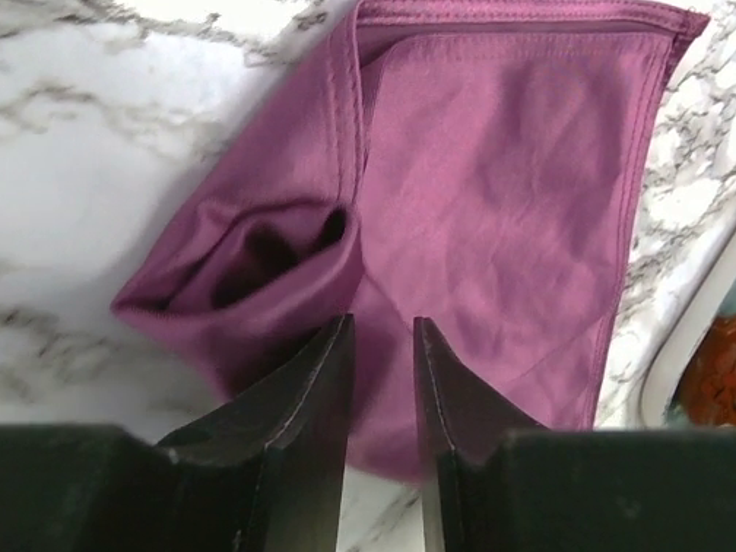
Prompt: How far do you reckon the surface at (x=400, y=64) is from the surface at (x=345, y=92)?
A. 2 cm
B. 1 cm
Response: A. 2 cm

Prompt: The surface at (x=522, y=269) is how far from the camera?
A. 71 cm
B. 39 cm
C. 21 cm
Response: C. 21 cm

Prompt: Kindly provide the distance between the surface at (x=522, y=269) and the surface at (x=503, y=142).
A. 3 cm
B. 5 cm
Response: B. 5 cm

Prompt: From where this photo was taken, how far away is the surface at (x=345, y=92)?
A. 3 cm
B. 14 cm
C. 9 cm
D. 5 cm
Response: B. 14 cm

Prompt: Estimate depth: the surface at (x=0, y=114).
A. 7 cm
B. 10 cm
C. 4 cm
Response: B. 10 cm

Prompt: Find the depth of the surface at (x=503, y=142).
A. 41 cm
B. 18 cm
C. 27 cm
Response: B. 18 cm

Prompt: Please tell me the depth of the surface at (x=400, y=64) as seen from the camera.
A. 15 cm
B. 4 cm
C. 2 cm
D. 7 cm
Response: A. 15 cm

